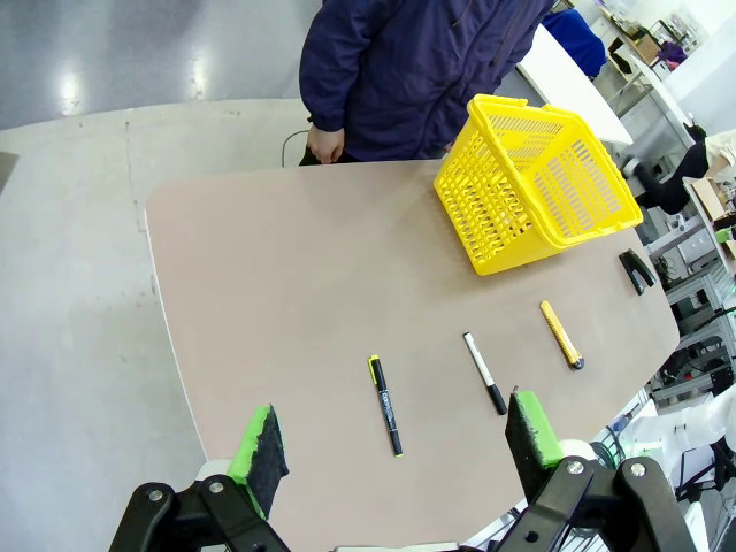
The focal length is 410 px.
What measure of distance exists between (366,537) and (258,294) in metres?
0.329

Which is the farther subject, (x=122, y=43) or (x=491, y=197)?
(x=122, y=43)

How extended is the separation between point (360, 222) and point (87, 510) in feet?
3.797

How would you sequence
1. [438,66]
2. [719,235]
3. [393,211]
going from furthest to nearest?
1. [719,235]
2. [438,66]
3. [393,211]

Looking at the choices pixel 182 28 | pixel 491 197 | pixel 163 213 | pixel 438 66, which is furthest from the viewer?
pixel 182 28

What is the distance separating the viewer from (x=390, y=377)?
541mm

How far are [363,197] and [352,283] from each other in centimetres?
15.1

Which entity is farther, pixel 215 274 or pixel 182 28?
pixel 182 28

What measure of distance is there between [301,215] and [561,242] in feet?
1.169

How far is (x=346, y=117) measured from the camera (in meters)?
0.872

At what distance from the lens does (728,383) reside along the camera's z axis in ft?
5.416

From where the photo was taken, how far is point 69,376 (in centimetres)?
103.2

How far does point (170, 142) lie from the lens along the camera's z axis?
4.890ft

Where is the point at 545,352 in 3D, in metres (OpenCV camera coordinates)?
(0.304, 0.100, 0.685)

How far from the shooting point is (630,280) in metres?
0.922

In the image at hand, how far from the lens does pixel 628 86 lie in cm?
268.6

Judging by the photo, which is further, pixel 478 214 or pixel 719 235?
pixel 719 235

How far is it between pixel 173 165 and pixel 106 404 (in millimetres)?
937

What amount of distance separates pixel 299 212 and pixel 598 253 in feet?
2.343

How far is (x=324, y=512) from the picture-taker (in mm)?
438

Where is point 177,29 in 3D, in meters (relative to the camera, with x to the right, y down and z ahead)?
(-1.054, -1.436, 1.743)

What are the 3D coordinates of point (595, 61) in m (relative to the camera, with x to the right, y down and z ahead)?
(1.506, -1.586, 2.220)

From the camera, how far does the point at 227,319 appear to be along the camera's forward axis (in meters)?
0.476
